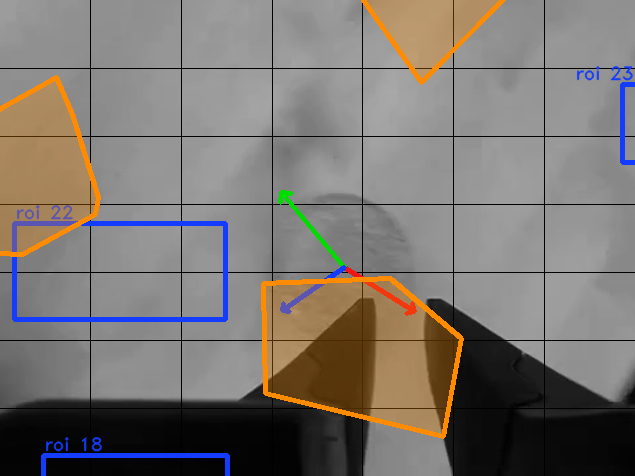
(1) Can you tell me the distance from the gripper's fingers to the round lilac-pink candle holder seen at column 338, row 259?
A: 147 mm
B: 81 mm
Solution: B
